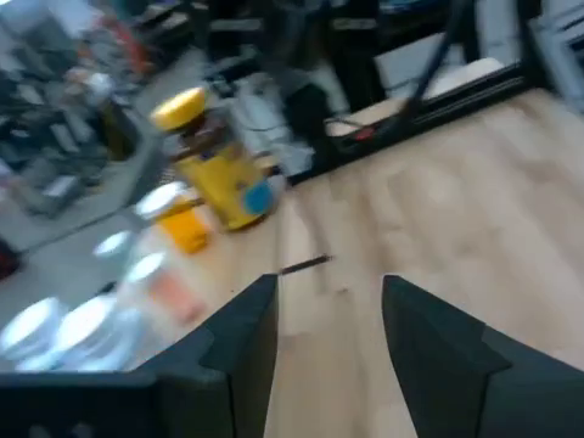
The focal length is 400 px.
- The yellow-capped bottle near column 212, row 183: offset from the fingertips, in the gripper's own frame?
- 8.8 cm left; 3.5 cm down; 25.9 cm forward
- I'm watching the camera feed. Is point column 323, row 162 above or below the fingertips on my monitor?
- above
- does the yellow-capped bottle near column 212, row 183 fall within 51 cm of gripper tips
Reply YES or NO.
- YES
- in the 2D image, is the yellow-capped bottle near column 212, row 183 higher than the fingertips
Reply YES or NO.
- YES
